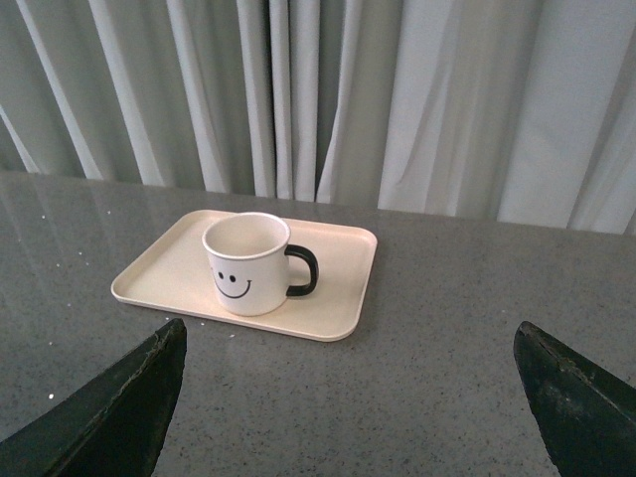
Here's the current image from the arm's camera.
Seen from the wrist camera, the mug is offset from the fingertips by 7.9 cm to the left.
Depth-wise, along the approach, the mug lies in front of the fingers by 26.0 cm.
